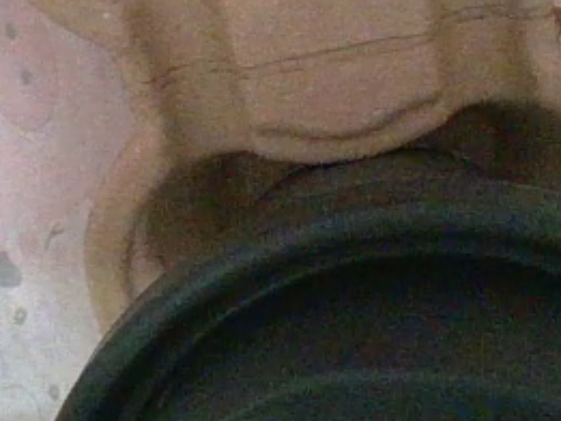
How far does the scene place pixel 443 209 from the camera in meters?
0.082

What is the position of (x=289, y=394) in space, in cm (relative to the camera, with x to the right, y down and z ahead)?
(0.1, 1.6, 7.2)

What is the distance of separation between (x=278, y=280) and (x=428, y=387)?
22 mm

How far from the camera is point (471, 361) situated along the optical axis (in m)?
0.071

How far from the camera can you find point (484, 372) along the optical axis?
70mm

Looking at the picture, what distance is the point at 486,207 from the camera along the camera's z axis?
0.082m

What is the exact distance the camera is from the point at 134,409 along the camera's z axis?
0.295ft

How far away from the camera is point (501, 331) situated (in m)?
0.076

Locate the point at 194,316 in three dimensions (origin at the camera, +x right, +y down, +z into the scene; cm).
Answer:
(-0.9, 1.1, 8.8)

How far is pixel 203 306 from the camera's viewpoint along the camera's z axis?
8.7cm

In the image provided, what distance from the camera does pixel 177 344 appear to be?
0.088 meters

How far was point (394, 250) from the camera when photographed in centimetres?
8.5

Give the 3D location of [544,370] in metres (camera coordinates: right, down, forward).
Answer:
(0.023, 0.014, 0.072)
